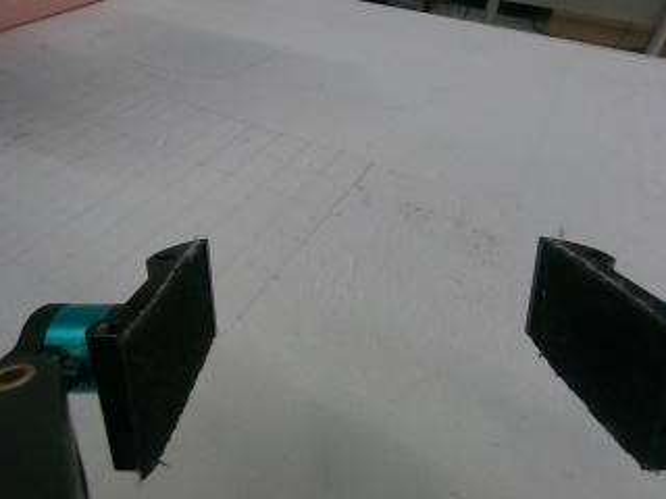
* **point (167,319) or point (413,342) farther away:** point (413,342)
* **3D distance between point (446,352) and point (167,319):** 11 cm
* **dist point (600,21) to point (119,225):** 223 cm
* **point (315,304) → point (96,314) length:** 10 cm
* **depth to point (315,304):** 17 cm
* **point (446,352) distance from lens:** 16 cm
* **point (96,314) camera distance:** 8 cm
